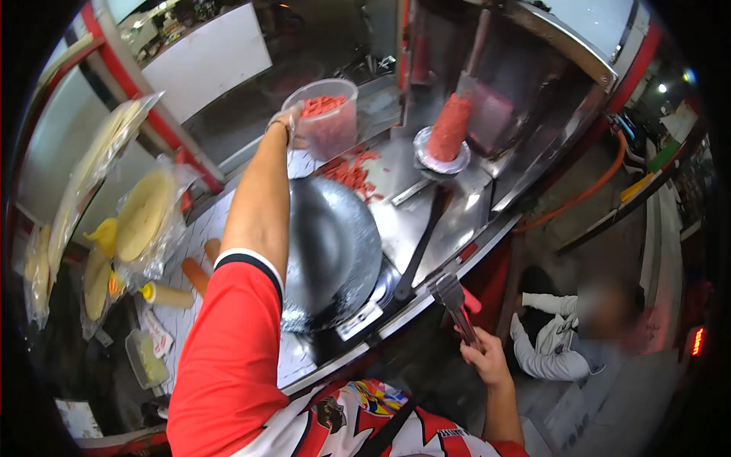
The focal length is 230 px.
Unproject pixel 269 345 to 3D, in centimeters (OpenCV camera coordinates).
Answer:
(-9.5, 11.5, 20.2)

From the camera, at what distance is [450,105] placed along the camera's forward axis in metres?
0.37

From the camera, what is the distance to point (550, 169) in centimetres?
51.0

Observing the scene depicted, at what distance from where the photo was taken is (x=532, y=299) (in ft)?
3.20

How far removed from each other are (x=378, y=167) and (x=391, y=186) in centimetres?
9.5

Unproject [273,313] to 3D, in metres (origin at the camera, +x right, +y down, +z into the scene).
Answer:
(-0.095, 0.086, 0.224)

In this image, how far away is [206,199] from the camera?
0.68 meters

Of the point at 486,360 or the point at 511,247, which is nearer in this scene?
the point at 486,360

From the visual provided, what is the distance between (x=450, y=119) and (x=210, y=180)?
2.395 feet

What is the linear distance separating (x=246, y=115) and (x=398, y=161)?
705 millimetres

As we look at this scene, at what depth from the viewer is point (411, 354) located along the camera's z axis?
58.46 inches

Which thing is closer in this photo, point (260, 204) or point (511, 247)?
point (260, 204)

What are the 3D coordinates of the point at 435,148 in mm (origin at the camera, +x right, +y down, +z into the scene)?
(157, -179, 467)

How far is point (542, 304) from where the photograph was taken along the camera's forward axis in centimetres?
94.8

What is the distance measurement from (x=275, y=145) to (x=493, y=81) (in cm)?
47.6

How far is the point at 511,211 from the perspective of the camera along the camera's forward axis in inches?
24.05

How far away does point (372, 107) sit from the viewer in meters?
0.82

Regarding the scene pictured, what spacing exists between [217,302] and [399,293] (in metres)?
0.36

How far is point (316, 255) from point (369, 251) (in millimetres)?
143

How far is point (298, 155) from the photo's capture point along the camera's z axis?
0.73 meters
